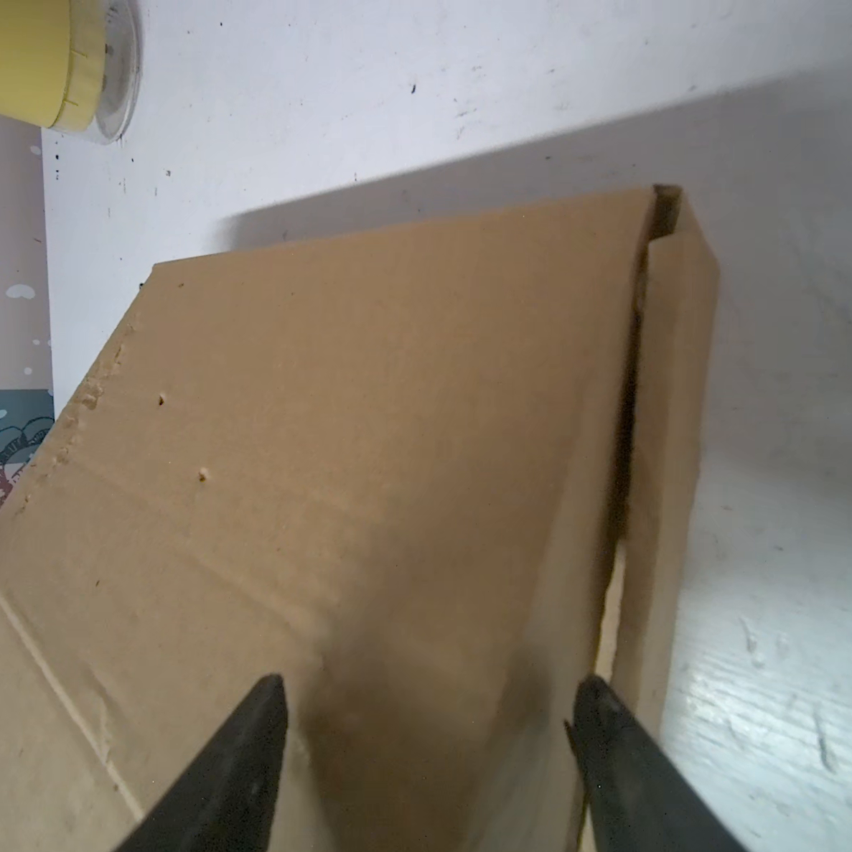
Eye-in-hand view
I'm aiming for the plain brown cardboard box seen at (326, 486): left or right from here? That's left.
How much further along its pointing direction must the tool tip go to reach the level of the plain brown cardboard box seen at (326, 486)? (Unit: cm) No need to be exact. 3 cm forward.
